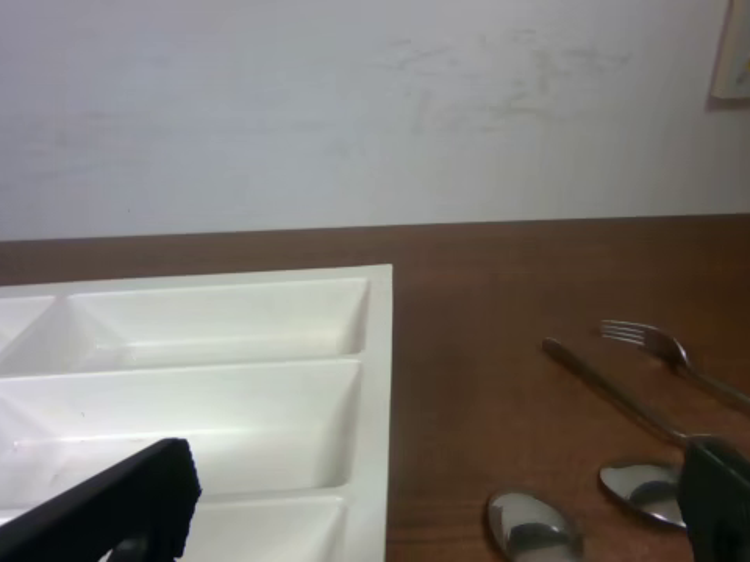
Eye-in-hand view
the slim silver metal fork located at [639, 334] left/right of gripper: right
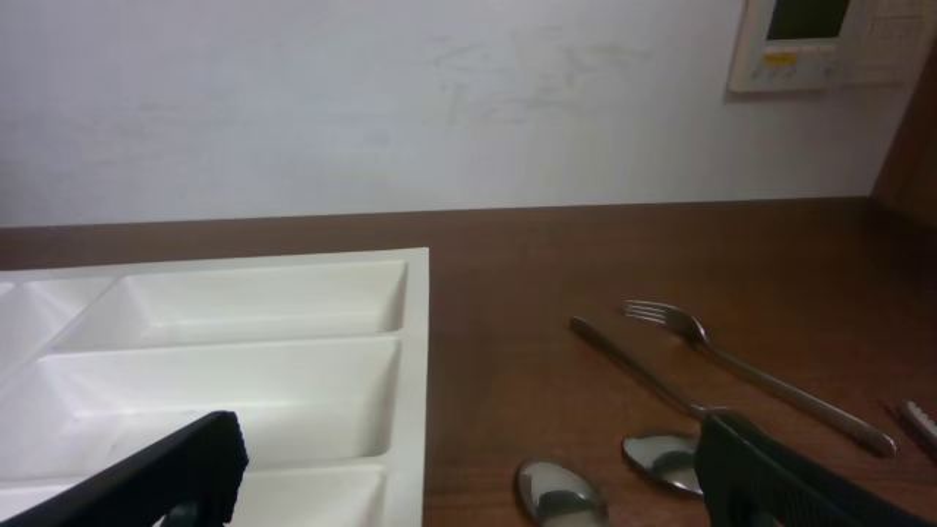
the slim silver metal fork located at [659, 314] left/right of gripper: right
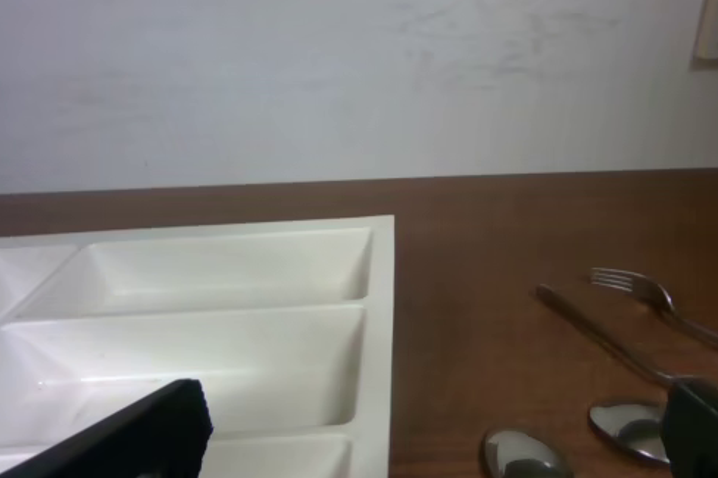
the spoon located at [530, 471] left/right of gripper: right
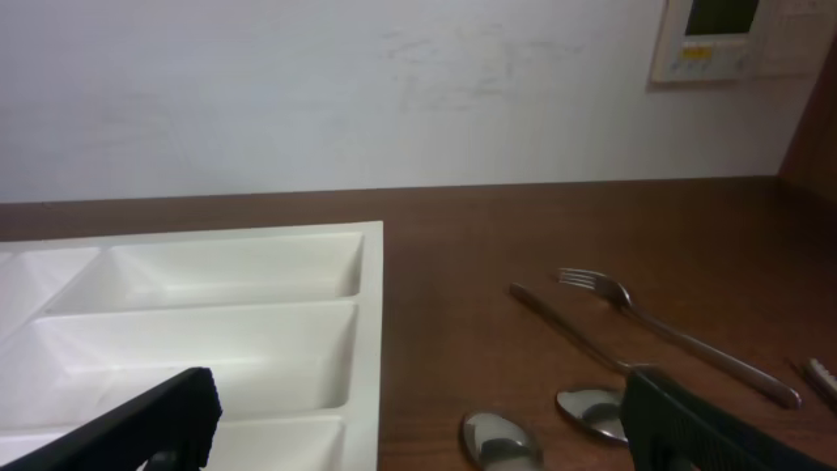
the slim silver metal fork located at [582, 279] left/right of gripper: right
